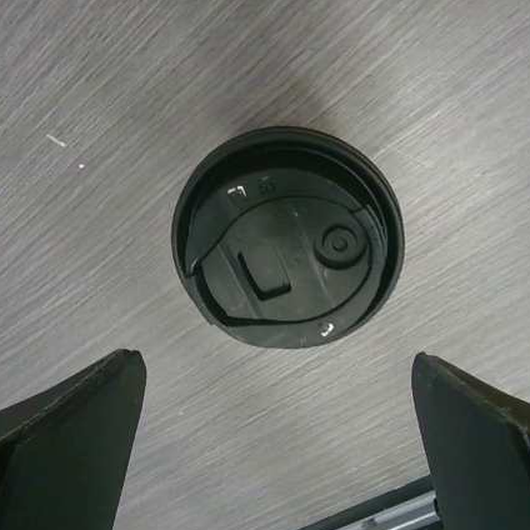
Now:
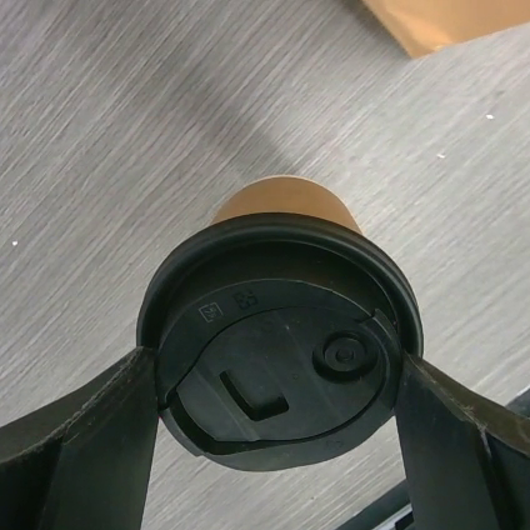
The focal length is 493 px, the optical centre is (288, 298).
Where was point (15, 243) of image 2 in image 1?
[82, 165]
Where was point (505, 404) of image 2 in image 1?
out of view
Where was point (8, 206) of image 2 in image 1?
[77, 123]
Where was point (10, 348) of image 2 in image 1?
[67, 277]
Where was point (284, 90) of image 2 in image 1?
[418, 21]
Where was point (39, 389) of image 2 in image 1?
[93, 322]
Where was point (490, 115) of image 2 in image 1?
out of view
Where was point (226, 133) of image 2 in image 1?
[339, 66]
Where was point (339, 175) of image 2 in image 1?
[461, 134]
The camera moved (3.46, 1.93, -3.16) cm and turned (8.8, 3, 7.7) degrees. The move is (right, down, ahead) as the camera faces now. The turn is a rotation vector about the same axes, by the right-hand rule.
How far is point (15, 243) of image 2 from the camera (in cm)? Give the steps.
In image 1: (82, 165)
Lens distortion: small
With the camera's turn undone = (82, 165) rotated by (-8.8, -3, -7.7) degrees = (46, 271)
Parallax in x = 46 - 15 = 31 px
Pixels from centre = 46 - 288 = -242 px
Depth = (focal length * move right - pixels from centre * move ahead) / parallax = (493 * 3.46 - (-242) * (-3.16)) / 31 = (1705.78 - 764.72) / 31 = 941.06 / 31 = 30.4 cm
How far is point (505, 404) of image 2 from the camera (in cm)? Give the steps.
In image 1: out of view, so can't triangulate
Depth by eye ~ 35.6 cm
